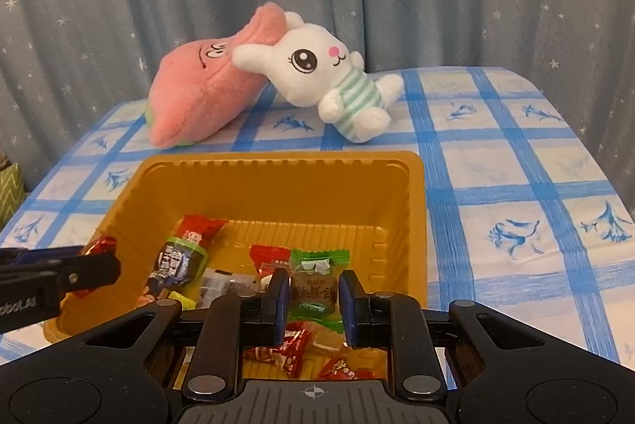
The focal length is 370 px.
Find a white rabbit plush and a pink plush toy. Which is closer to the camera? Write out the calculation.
White rabbit plush: pixel (310, 67), depth ≈ 38.1 cm
Pink plush toy: pixel (198, 91), depth ≈ 42.6 cm
Comparison: 38.1 < 42.6
Answer: white rabbit plush
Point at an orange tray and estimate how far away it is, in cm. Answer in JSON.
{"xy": [359, 202], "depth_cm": 31.9}
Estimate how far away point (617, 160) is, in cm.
76.2
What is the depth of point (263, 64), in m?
0.388
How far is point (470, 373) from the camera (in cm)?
6.7
